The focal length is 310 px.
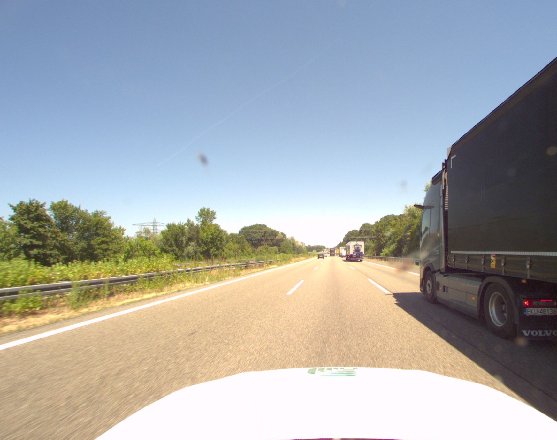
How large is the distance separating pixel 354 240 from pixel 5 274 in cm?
4802

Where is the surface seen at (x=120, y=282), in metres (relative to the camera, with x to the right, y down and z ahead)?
(-5.83, 2.40, 12.77)

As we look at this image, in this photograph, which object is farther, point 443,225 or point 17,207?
point 17,207

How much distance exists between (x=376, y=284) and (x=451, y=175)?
7.70 metres

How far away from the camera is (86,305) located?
34.3 ft

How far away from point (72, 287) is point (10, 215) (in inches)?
1412

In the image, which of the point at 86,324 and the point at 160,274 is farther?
the point at 160,274

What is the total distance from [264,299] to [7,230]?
3481 cm

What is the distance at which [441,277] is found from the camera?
7483 millimetres

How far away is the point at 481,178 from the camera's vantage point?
18.2ft

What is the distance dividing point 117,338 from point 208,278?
43.2ft

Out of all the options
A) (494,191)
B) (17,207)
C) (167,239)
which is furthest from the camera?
(167,239)

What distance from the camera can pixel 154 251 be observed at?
57.5 metres

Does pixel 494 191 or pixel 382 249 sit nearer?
pixel 494 191

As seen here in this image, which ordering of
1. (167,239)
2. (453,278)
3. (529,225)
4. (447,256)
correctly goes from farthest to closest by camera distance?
(167,239), (447,256), (453,278), (529,225)

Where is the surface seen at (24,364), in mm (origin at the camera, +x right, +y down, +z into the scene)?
(-3533, 2062, 4891)

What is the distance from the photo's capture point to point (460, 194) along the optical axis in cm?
669

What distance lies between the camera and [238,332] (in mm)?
6169

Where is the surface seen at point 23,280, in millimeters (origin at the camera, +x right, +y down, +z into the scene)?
(-6571, 1635, 9279)

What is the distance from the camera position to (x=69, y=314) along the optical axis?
360 inches

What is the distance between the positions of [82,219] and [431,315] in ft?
144

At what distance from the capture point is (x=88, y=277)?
11519mm

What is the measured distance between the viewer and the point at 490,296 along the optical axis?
4981 millimetres
